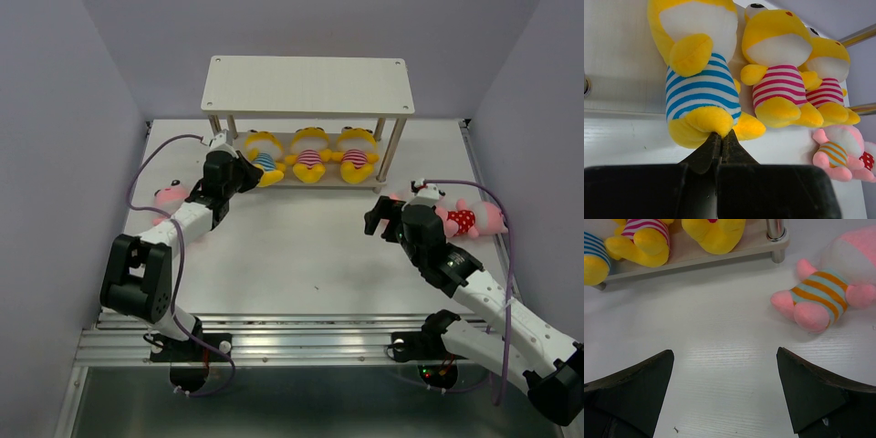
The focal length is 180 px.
left or right of the jaws: the shelf leg at 775,228 Answer: right
What forward advance puts the fingertips level with the shelf leg at 775,228 (inches)? Number only. Answer: 7.8
